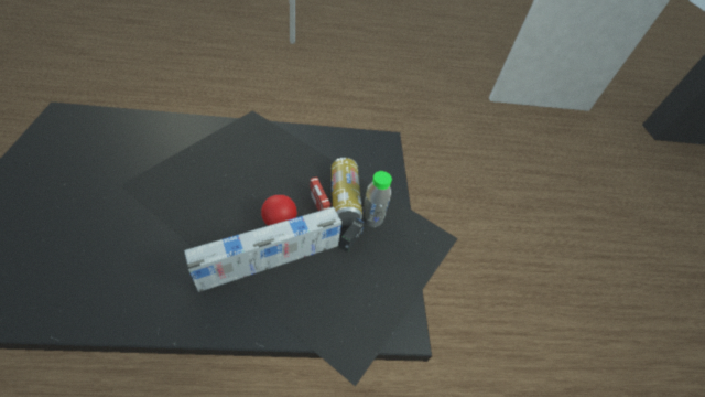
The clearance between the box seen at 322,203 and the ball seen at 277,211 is 0.046 meters.
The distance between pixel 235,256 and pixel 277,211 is 0.110 meters.
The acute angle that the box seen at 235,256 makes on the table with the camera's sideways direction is 25°.
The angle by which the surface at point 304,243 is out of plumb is 0°.
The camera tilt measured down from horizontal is 49°.
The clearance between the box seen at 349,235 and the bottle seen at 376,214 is 0.022 meters.
